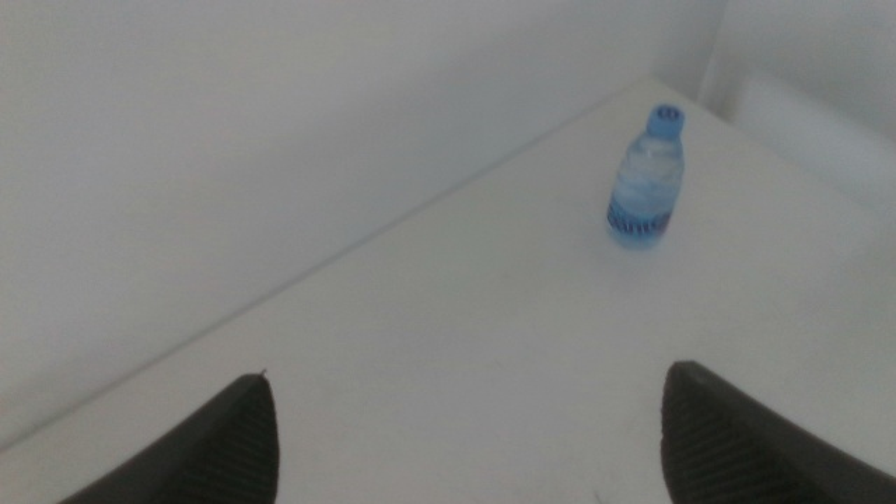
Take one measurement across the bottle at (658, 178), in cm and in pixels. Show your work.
Actual size ~ 6.1 cm
Edges: (618, 168), (681, 184)
Size in pixels = sqrt((681 - 618)**2 + (184 - 168)**2) = 65 px
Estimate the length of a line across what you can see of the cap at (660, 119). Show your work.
Actual size ~ 3.1 cm
Edges: (648, 117), (682, 124)
Size in pixels = sqrt((682 - 648)**2 + (124 - 117)**2) = 35 px
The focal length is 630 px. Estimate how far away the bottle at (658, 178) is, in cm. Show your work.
Distance = focal length * actual size / size in pixels = 630 * 6.1 / 65 = 59.1 cm
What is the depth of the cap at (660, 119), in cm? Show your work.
Distance = focal length * actual size / size in pixels = 630 * 3.1 / 35 = 55.8 cm
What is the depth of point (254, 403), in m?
0.106
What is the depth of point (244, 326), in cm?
68.2
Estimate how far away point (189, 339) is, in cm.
65.9
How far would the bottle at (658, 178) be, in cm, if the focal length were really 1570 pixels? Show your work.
Distance = focal length * actual size / size in pixels = 1570 * 6.1 / 65 = 147.3 cm
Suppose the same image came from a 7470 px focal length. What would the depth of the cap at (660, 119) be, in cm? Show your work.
Distance = focal length * actual size / size in pixels = 7470 * 3.1 / 35 = 661.6 cm
